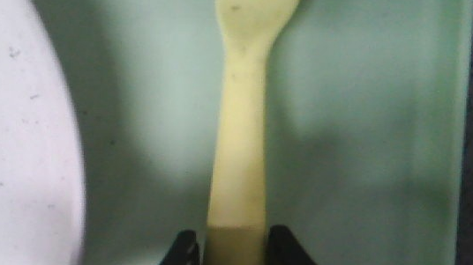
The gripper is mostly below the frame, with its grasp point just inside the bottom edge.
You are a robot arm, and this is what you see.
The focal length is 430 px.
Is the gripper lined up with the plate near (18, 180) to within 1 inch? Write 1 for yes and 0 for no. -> 0
